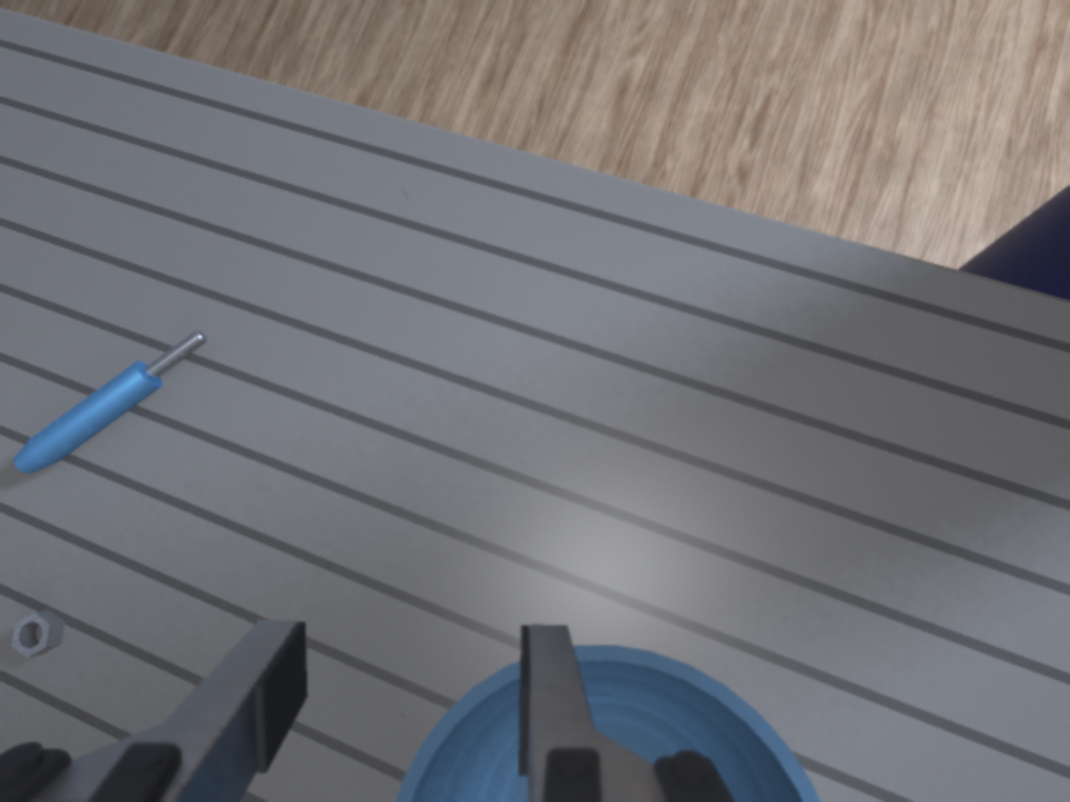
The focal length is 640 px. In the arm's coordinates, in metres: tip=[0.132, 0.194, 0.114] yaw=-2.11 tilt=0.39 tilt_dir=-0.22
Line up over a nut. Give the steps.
Nut: pixel (29, 634)
Where the gripper would land: (458, 631)
Gap right in the image ~ -0.113 m
Gap up in the image ~ -0.004 m
Image right, in the arm's axes = (cos(yaw), sin(yaw)) = (cos(-2.11), sin(-2.11)) = (-0.513, -0.858)
Image up, in the arm's axes = (-sin(yaw), cos(yaw)) = (0.858, -0.513)
Move = gap right * image right + gap up * image up = -0.113 * (-0.513, -0.858) + (-0.004) * (0.858, -0.513) = (0.055, 0.099) m
Target = tip + move = (0.132, 0.194) + (0.055, 0.099) = (0.187, 0.293) m
Distance to move = sqrt(0.055**2 + 0.099**2) = 0.113 m
Already lined up (within 0.02 m)? 0.113 >= 0.02, so no
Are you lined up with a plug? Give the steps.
Plug: pixel (101, 408)
Where the gripper would land: (458, 631)
Gap right in the image ~ -0.098 m
Gap up in the image ~ 0.055 m
Image right, in the arm's axes = (cos(yaw), sin(yaw)) = (cos(-2.11), sin(-2.11)) = (-0.513, -0.858)
Image up, in the arm's axes = (-sin(yaw), cos(yaw)) = (0.858, -0.513)
Move = gap right * image right + gap up * image up = -0.098 * (-0.513, -0.858) + 0.055 * (0.858, -0.513) = (0.097, 0.056) m
Target = tip + move = (0.132, 0.194) + (0.097, 0.056) = (0.229, 0.250) m
Distance to move = sqrt(0.097**2 + 0.056**2) = 0.112 m
Lined up (within 0.02 m)? 0.112 >= 0.02, so no
